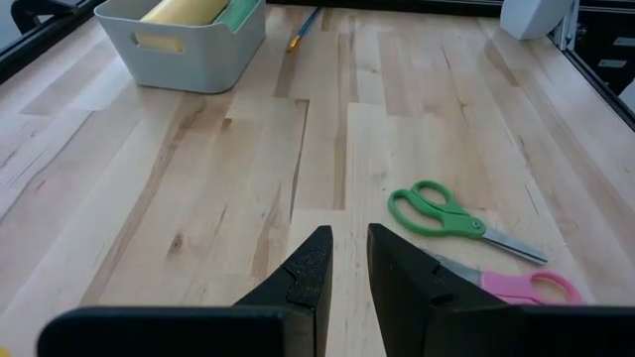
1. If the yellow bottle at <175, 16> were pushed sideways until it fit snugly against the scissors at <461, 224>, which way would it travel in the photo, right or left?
right
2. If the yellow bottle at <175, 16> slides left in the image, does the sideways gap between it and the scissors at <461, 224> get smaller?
no
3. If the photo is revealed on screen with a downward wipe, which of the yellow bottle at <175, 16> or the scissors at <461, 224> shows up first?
the yellow bottle
